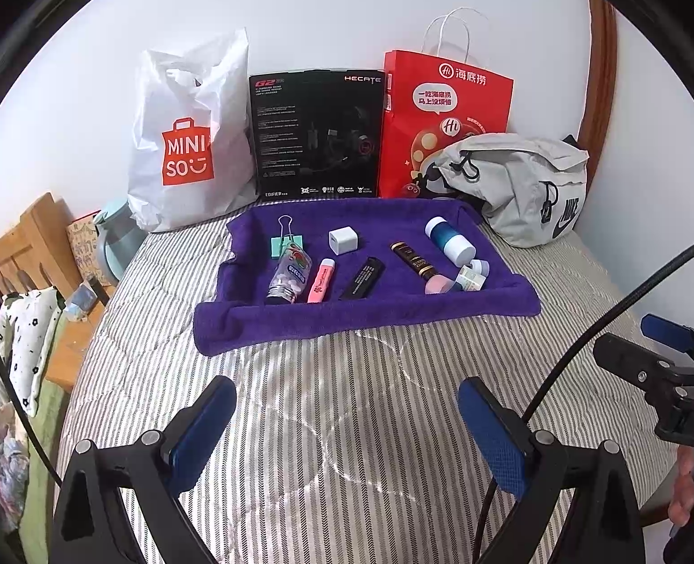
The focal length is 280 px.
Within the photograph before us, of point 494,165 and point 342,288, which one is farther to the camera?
point 494,165

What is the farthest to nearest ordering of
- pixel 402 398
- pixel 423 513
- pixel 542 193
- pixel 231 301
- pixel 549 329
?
pixel 542 193 → pixel 549 329 → pixel 231 301 → pixel 402 398 → pixel 423 513

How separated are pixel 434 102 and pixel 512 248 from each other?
0.269m

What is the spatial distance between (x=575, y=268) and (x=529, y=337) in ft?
0.785

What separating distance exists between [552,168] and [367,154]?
0.325m

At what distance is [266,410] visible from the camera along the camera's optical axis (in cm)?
21.4

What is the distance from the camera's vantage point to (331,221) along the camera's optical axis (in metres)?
0.406

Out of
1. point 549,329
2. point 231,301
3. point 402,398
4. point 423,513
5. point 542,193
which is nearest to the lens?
point 423,513

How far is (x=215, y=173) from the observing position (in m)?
0.365

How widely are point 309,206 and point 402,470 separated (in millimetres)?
355

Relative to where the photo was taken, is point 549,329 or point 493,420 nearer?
point 493,420

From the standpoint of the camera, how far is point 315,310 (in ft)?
0.832

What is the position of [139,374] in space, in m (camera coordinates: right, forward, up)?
(-0.227, 0.226, -0.096)

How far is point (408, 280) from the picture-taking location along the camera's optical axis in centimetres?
32.6

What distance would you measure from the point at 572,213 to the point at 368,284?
0.433 metres

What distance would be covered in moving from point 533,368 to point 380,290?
0.198m

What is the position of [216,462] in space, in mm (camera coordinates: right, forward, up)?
(-109, 174, -147)

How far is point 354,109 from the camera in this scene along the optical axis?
0.375 metres

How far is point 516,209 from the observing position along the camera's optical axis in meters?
0.360

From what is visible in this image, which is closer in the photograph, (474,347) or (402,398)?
(402,398)

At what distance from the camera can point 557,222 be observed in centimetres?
36.8

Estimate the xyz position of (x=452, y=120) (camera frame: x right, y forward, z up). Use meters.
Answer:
(0.169, 0.371, 0.265)

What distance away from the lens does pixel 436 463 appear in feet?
0.585
